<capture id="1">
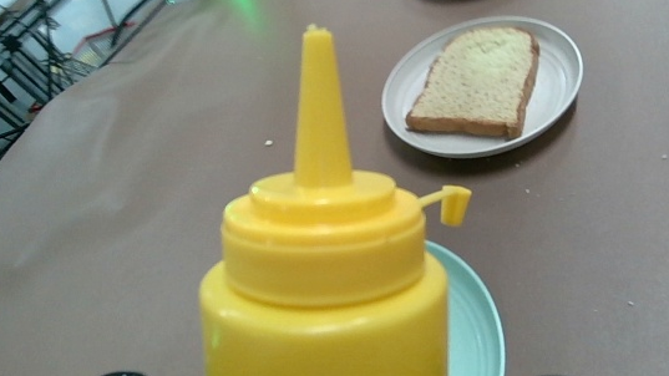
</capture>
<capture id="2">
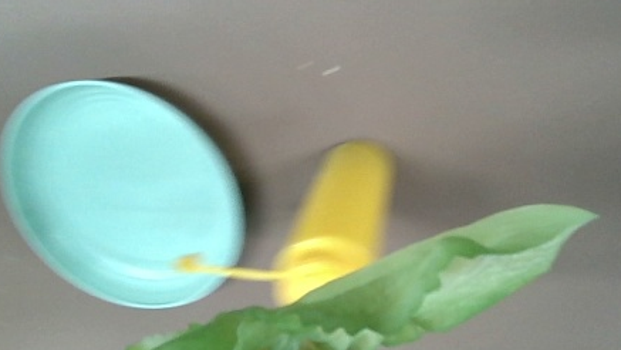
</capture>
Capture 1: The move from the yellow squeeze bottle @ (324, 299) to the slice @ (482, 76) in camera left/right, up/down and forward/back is 11.0 cm to the right, 12.9 cm up and 40.2 cm forward.
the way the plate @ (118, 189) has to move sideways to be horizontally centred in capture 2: right.
